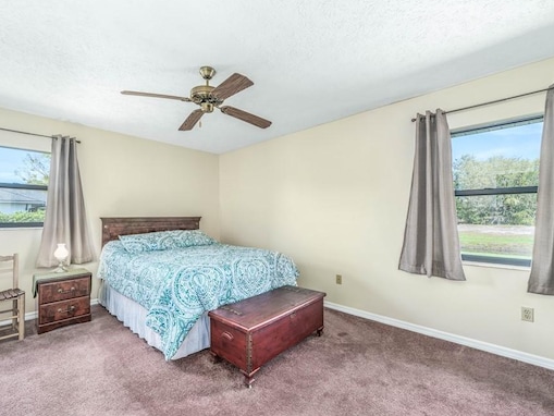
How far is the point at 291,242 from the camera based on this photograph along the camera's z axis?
414 centimetres

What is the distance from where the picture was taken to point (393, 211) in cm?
315

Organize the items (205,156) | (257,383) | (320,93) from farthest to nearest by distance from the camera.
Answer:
(205,156)
(320,93)
(257,383)

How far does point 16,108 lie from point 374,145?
427 centimetres

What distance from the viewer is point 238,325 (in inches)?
78.1

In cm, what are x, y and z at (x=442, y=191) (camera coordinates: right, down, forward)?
(160, -16, 270)

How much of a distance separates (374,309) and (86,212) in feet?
13.2

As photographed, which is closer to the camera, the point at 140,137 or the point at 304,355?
the point at 304,355

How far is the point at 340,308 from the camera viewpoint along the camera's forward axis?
353 centimetres

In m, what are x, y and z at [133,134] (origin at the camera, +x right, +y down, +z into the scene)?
(-2.23, -1.13, 4.00)

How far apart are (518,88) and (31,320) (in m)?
5.64

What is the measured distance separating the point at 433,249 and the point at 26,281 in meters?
4.72

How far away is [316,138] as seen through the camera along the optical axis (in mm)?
3874

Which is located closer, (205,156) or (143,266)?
(143,266)

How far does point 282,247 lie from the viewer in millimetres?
4249

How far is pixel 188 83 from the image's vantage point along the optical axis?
8.22 ft

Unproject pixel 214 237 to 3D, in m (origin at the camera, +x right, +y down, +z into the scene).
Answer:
(-1.27, 0.61, 5.26)

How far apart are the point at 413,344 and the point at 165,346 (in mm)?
2328

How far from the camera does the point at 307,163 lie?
3.97 metres

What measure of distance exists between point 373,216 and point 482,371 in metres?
1.71

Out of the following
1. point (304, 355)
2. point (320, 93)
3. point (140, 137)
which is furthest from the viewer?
point (140, 137)

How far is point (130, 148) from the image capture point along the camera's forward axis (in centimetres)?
403

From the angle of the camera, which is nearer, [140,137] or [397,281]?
[397,281]
